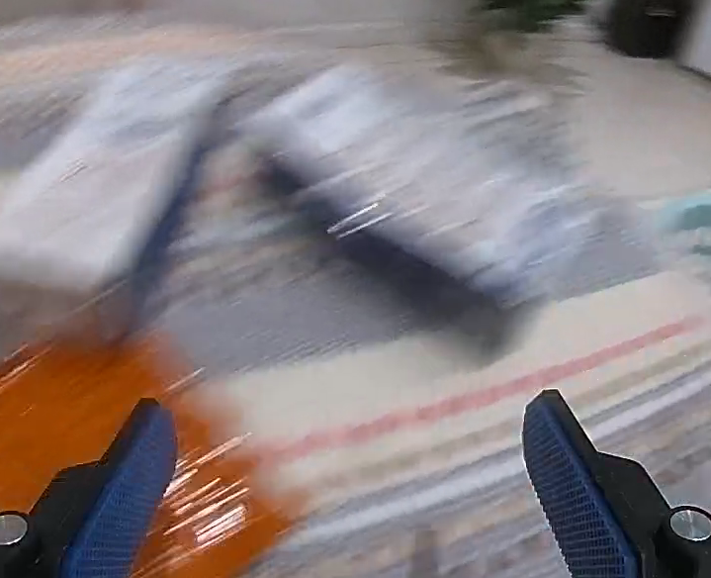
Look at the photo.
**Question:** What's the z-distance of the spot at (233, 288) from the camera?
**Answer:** Roughly 9.3 inches.

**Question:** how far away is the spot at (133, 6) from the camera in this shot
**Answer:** Roughly 52.8 inches.

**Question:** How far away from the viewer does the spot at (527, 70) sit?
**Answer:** Roughly 73.9 inches.

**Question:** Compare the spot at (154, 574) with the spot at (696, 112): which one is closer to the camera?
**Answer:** The spot at (154, 574).

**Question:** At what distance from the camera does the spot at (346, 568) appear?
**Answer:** Roughly 6.9 inches.

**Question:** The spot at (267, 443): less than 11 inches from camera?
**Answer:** Yes.

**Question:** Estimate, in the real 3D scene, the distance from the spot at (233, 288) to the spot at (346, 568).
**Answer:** Roughly 4.6 inches.

